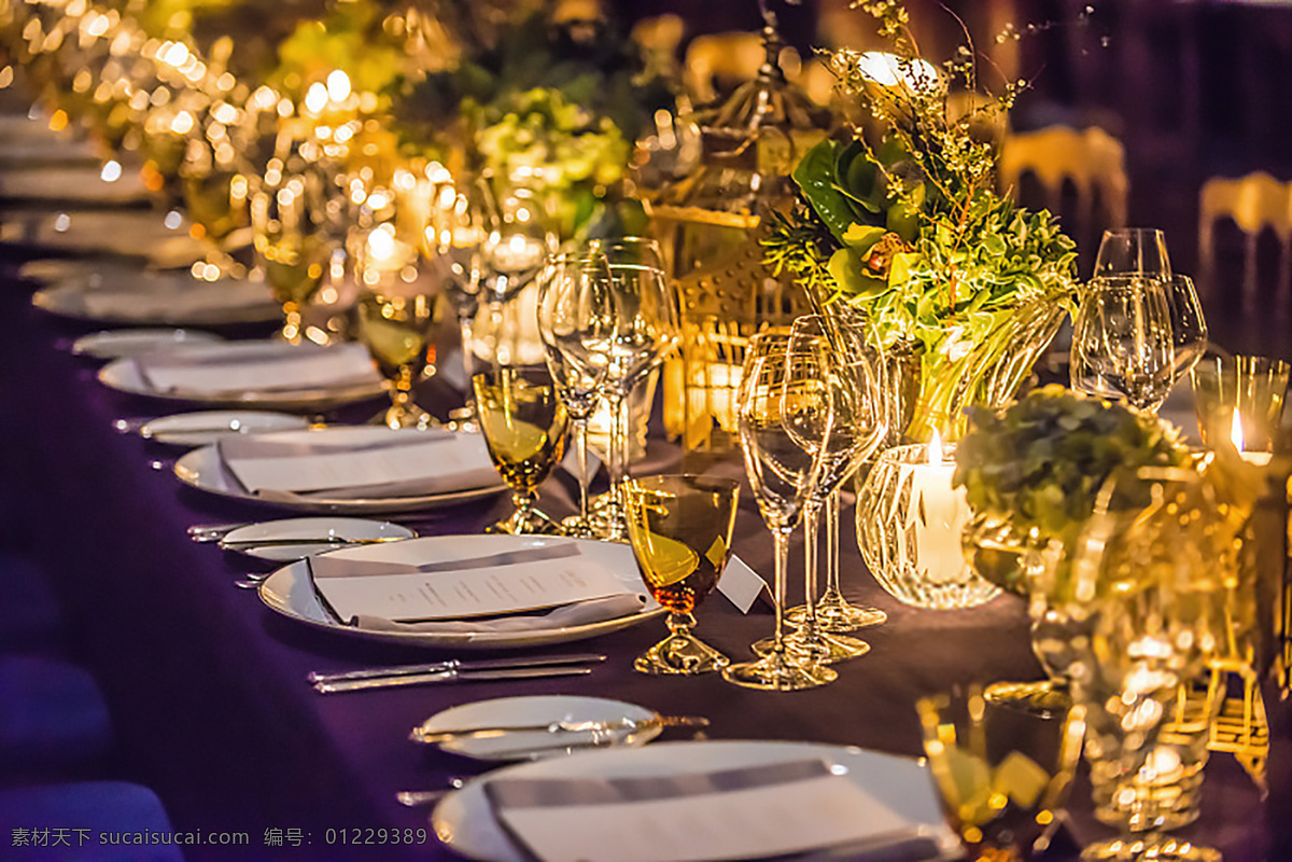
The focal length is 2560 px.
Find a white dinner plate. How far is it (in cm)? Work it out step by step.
Pixel: (310, 613)
Edges: (264, 601), (663, 609)
Size in pixels = sqrt((663 - 264)^2 + (609 - 601)^2) = 399 px
Actual size ≈ 28.4 cm
Distance = focal length * actual size / size in pixels = 2560 * 28.4 / 399 = 182.2 cm
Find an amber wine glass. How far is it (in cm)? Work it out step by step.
Pixel: (680, 559)
Edges: (680, 474), (680, 673)
Size in pixels = 673 - 474 = 199 px
Actual size ≈ 13.2 cm
Distance = focal length * actual size / size in pixels = 2560 * 13.2 / 199 = 169.8 cm
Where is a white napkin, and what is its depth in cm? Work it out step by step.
Pixel: (471, 587)
Edges: (312, 582), (646, 597)
Size in pixels = sqrt((646 - 312)^2 + (597 - 582)^2) = 334 px
Actual size ≈ 23.7 cm
Distance = focal length * actual size / size in pixels = 2560 * 23.7 / 334 = 181.7 cm
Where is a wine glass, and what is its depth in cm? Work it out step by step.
Pixel: (780, 485)
Edges: (776, 332), (780, 689)
Size in pixels = sqrt((780 - 776)^2 + (689 - 332)^2) = 357 px
Actual size ≈ 23.8 cm
Distance = focal length * actual size / size in pixels = 2560 * 23.8 / 357 = 170.7 cm
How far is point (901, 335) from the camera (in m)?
1.852
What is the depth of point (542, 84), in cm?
277.2
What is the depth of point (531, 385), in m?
1.999
